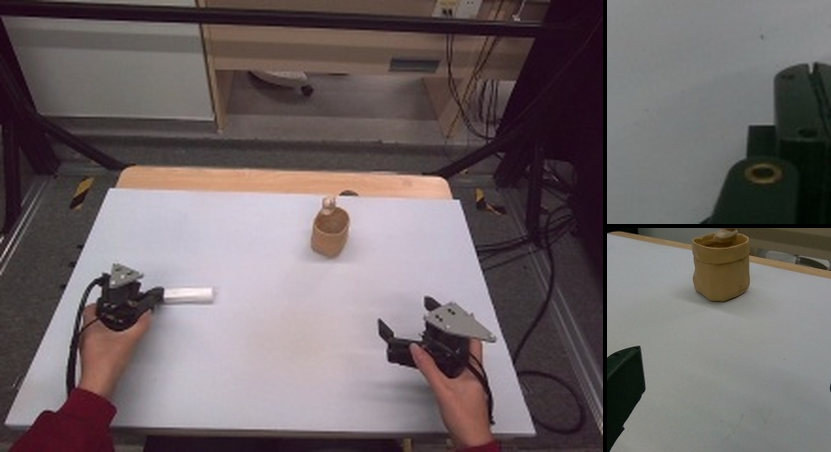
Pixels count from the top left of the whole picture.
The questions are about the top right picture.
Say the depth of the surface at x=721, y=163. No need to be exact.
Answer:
Somewhere near 12 centimeters.
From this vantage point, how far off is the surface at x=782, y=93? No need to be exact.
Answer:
About 9 centimeters from the camera.
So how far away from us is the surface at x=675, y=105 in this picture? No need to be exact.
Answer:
Around 12 centimeters.
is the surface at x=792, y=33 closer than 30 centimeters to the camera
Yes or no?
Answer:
Yes.
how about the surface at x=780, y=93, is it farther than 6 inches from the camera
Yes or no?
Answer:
No.
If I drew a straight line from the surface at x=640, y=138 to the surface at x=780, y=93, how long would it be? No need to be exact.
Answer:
Roughly 5 centimeters.
